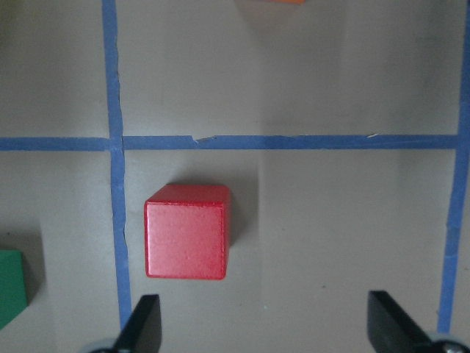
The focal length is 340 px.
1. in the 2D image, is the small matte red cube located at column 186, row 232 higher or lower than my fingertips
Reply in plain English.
In the 2D image, the small matte red cube located at column 186, row 232 appears higher than the fingertips.
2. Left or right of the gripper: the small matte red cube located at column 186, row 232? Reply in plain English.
Hmm, left.
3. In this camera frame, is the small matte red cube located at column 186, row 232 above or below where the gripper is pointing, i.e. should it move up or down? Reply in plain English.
Should be up.
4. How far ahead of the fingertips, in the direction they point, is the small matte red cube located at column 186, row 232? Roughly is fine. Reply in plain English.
About 1 inch.
